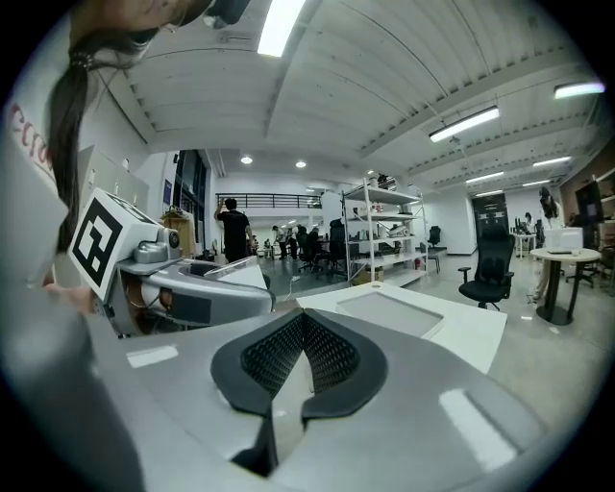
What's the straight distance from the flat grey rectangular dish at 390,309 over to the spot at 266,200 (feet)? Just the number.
23.2
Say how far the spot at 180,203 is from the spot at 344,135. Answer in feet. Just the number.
12.6
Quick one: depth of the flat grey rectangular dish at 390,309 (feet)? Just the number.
1.5
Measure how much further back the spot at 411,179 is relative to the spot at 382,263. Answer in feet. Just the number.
4.4
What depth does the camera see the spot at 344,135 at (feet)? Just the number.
6.4
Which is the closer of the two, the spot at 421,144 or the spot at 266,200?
spot at 421,144
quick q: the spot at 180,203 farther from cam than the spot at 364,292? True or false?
True.
